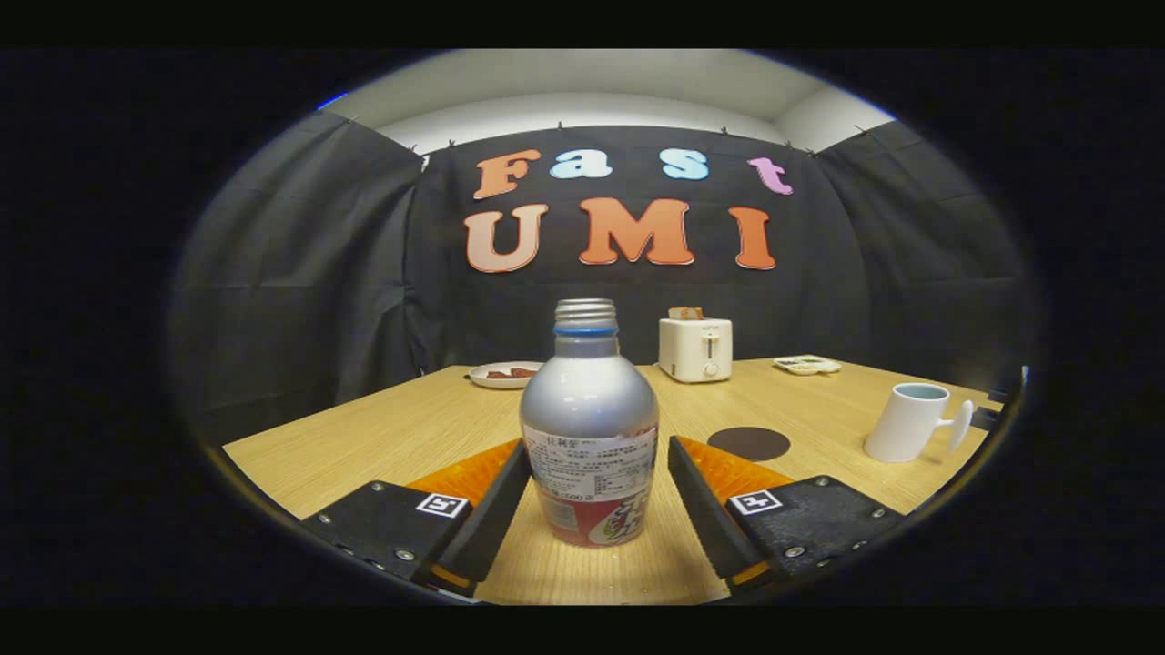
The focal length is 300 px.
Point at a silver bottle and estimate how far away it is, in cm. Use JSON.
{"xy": [588, 412], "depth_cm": 12.0}
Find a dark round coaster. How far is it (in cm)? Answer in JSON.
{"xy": [758, 444], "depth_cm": 28.1}
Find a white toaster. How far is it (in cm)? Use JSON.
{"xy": [693, 339], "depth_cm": 56.1}
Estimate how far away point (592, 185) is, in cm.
88.4
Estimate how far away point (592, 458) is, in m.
0.122
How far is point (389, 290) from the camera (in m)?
0.852
